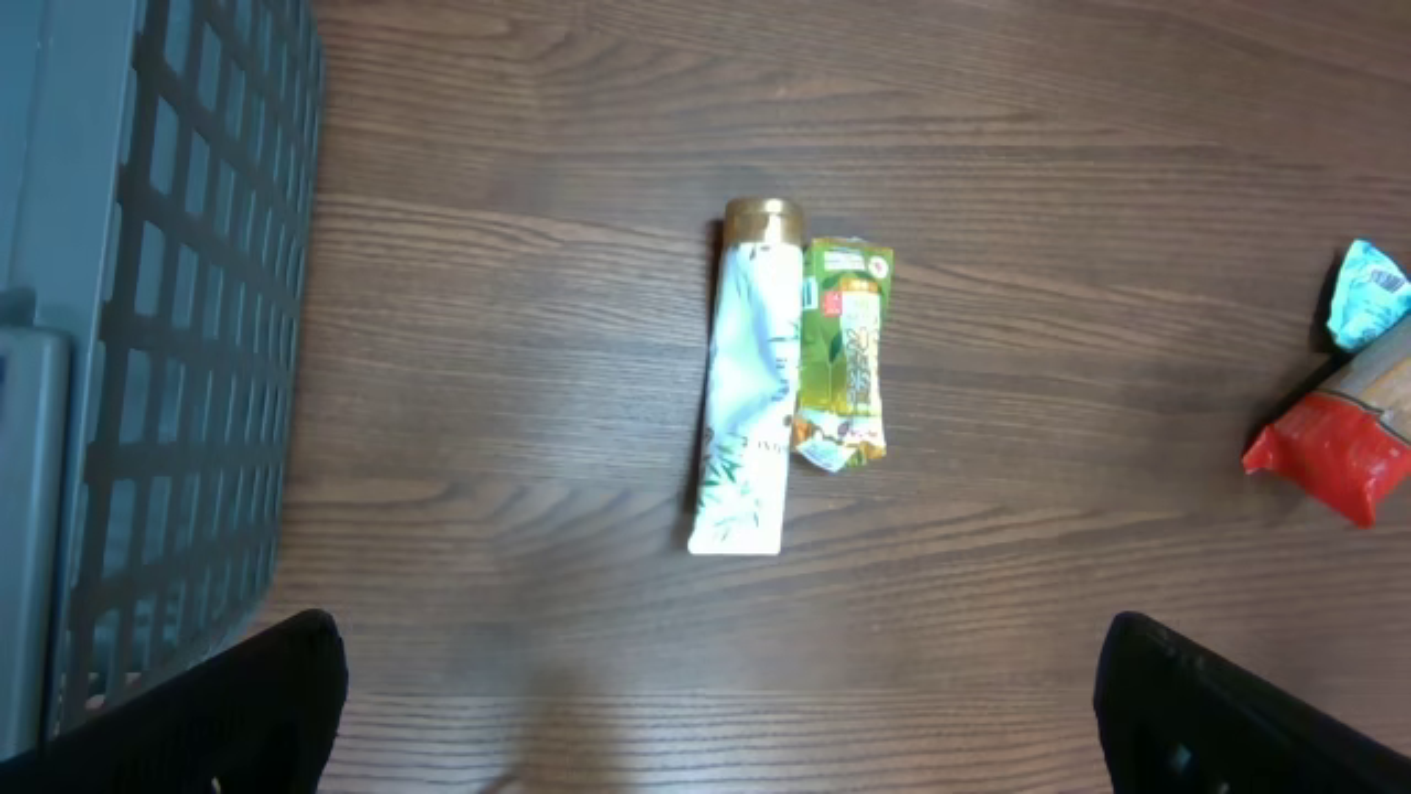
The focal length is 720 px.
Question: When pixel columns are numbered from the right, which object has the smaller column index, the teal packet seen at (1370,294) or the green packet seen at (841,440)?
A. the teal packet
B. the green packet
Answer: A.

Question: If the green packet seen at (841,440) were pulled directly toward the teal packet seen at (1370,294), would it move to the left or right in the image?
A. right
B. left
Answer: A.

